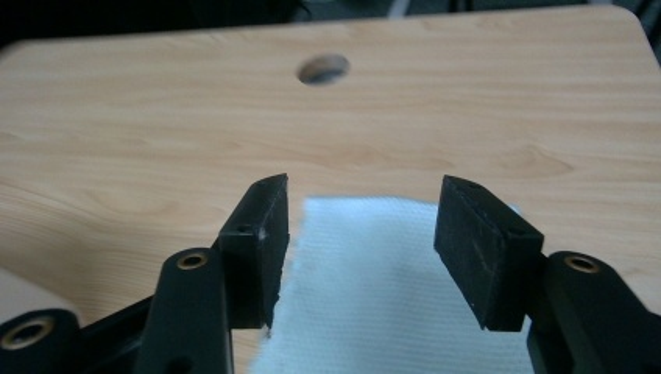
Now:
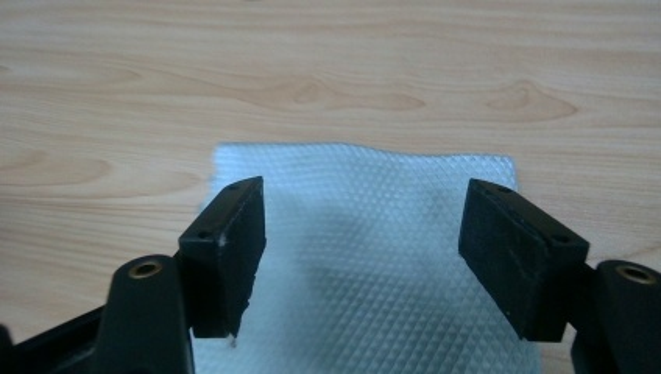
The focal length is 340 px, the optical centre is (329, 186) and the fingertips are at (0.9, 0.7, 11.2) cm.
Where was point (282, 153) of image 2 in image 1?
[351, 203]
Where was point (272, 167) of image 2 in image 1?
[345, 213]
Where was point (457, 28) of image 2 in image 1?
[477, 106]
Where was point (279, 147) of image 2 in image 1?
[349, 199]
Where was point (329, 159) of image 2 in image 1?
[385, 208]
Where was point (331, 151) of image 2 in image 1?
[386, 202]
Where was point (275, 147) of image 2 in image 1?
[346, 199]
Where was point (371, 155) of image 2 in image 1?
[415, 204]
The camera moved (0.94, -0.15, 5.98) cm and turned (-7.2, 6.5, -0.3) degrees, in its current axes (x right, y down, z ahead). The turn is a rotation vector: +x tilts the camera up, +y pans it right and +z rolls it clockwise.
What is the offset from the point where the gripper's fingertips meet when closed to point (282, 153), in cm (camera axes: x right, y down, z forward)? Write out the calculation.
Same point in image 1: (351, 203)
Lens distortion: small
With the camera's turn undone = (351, 203) rotated by (7.2, -6.5, 0.3) degrees = (312, 160)
Shift in x = 312 - 282 = 30 px
Pixels from centre = 312 - 329 = -17 px
Depth = (focal length · move right - pixels from centre · move ahead) / shift = (340 · 0.94 - (-17) · 5.98) / 30 = (319.6 - (-101.66)) / 30 = 421.26 / 30 = 14.0 cm
Right of the camera = (x - centre x) · depth / focal length = (282 - 329) · 14.0 / 340 = -1.9 cm
Down from the camera = (y - centre y) · depth / focal length = (153 - 186) · 14.0 / 340 = -1.4 cm
Offset = (right, down, depth) - fingertips = (-1.9, -1.4, 14.0) - (0.9, 0.7, 11.2) = (-2.8, -2.1, 2.8) cm
If I closed now, would that point be between the fingertips? no
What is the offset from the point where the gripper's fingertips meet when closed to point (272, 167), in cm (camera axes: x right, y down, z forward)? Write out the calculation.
Same point in image 1: (345, 213)
Lens distortion: small
With the camera's turn undone = (345, 213) rotated by (7.2, -6.5, 0.3) degrees = (306, 170)
Shift in x = 306 - 272 = 34 px
Pixels from centre = 306 - 329 = -23 px
Depth = (focal length · move right - pixels from centre · move ahead) / shift = (340 · 0.94 - (-23) · 5.98) / 34 = (319.6 - (-137.54)) / 34 = 457.14 / 34 = 13.4 cm
Right of the camera = (x - centre x) · depth / focal length = (272 - 329) · 13.4 / 340 = -2.2 cm
Down from the camera = (y - centre y) · depth / focal length = (167 - 186) · 13.4 / 340 = -0.7 cm
Offset = (right, down, depth) - fingertips = (-2.2, -0.7, 13.4) - (0.9, 0.7, 11.2) = (-3.1, -1.4, 2.2) cm
If I closed now, would that point be between the fingertips? no
